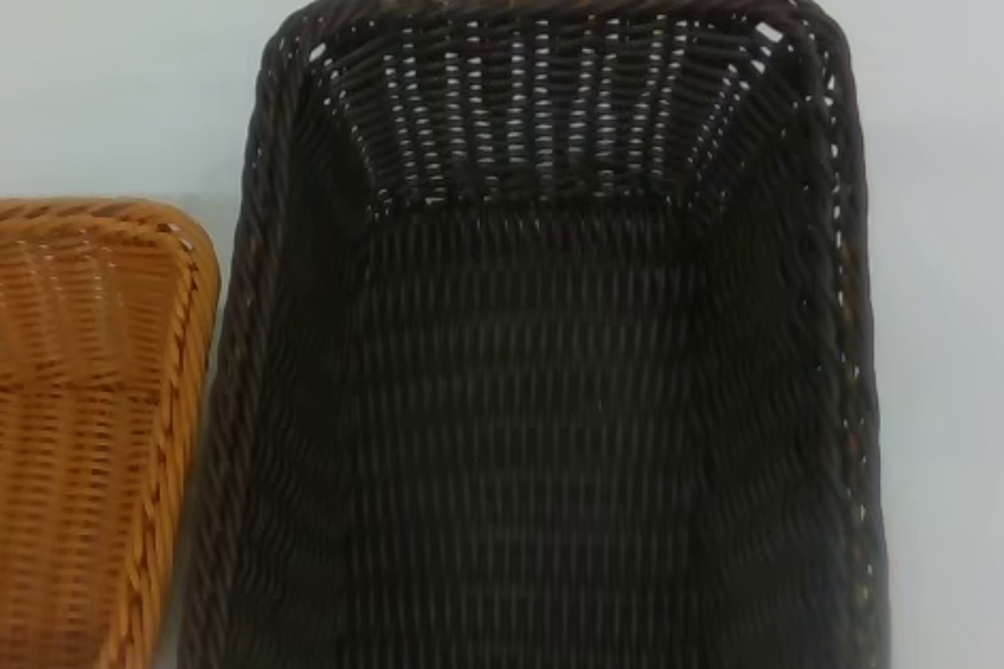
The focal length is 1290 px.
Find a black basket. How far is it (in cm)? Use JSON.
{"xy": [540, 433], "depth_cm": 48.6}
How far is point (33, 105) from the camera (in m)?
0.617
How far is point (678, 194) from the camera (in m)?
0.518
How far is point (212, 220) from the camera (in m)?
0.573
